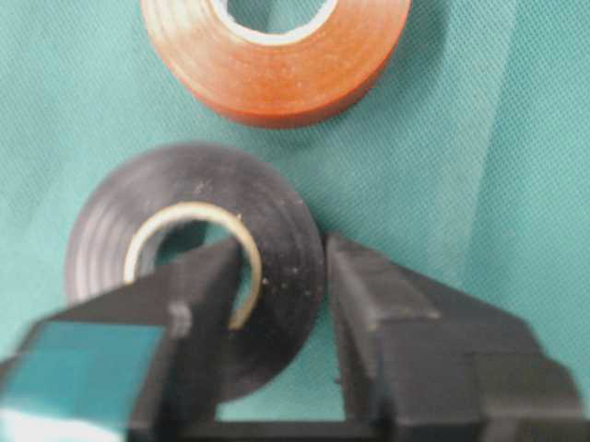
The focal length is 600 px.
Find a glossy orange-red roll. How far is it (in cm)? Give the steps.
Location: (298, 77)
Opposite edges: (167, 63), (385, 63)
Apparent size = 385 - 167 = 218 px
Actual size ≈ 5.8 cm
Distance from the camera = focal length · actual size / apparent size = 600 · 5.8 / 218 = 16.0 cm
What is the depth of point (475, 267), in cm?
17.3
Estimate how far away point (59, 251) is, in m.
0.179
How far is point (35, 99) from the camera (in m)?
0.180
